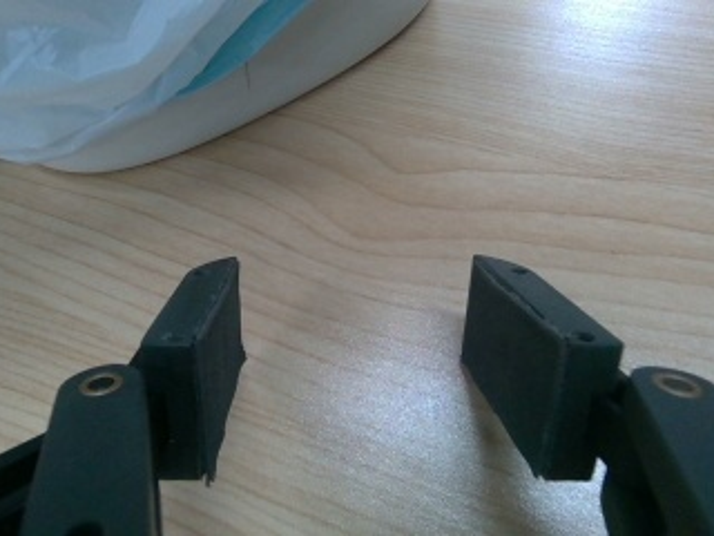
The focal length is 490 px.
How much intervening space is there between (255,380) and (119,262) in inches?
2.17

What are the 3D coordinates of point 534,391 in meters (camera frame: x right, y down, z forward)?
(0.026, 0.018, 0.074)

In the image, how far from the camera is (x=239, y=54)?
0.111m

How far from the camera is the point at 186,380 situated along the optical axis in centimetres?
6.9

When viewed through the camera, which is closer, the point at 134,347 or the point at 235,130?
the point at 134,347

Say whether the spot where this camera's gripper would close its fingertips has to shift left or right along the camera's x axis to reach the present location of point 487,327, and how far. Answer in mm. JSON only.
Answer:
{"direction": "right", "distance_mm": 24}

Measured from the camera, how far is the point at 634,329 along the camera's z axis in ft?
0.378

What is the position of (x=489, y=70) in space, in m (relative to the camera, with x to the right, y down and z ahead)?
(0.043, -0.065, 0.163)

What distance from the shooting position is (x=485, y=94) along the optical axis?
157 mm

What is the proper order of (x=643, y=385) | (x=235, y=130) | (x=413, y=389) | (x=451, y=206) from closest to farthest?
(x=643, y=385) < (x=413, y=389) < (x=451, y=206) < (x=235, y=130)

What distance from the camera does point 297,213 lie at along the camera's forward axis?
0.136 metres

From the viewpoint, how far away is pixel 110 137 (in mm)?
132

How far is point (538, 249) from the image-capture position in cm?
12.7

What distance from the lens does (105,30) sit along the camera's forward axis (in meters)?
0.088

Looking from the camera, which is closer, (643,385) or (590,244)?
(643,385)

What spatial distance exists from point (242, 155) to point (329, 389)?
8.0 centimetres

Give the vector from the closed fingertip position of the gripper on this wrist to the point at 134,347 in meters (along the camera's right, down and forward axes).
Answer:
(-0.054, 0.012, 0.004)

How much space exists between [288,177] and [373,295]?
47mm

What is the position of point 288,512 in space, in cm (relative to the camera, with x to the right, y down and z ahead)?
(-1.4, 4.9, 9.7)

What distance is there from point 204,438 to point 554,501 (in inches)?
2.71

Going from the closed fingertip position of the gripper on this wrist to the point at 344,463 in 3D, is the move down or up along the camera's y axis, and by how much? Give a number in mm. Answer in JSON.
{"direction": "down", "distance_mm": 32}

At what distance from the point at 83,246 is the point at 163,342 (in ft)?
0.280

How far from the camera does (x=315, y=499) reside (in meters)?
0.098

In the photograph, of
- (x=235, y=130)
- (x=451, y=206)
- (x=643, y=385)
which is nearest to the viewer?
(x=643, y=385)

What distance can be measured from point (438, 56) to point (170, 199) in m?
0.102

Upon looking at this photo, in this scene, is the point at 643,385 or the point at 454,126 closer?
the point at 643,385

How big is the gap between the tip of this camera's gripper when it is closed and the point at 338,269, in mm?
16
